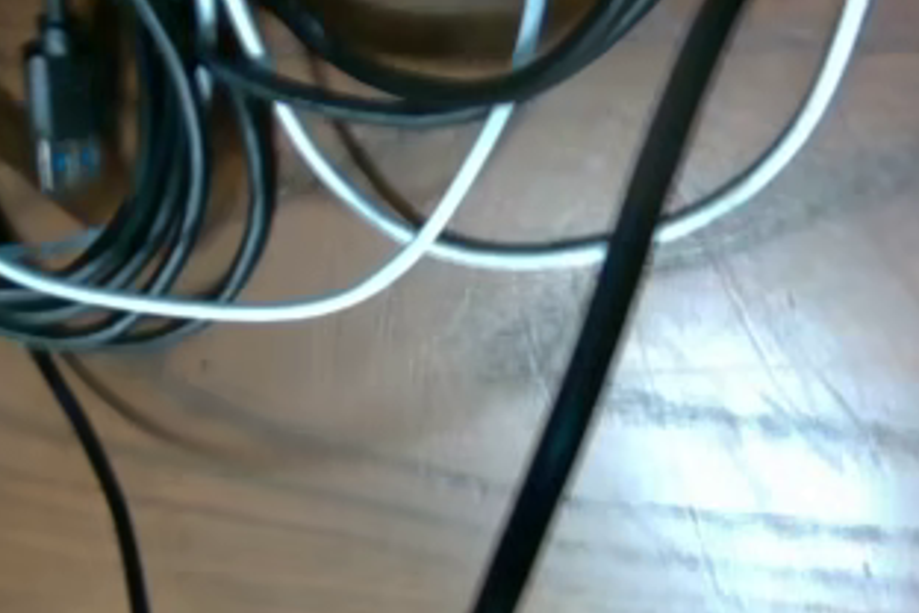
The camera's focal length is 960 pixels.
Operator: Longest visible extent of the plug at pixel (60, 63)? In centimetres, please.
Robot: 3
